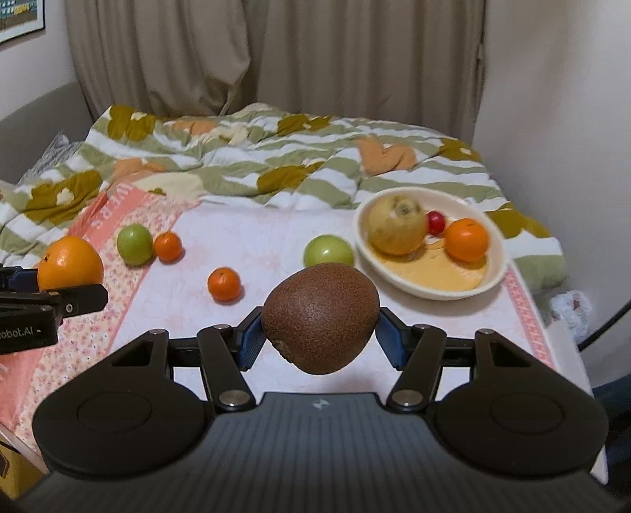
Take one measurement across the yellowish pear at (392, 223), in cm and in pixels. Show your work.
Actual size ≈ 7.5 cm
Endpoints: (376, 200), (414, 253)
Size in pixels = sqrt((414 - 376)^2 + (253 - 200)^2) = 65 px
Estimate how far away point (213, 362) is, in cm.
7.3
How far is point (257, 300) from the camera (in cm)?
30.1
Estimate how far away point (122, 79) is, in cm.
113.0
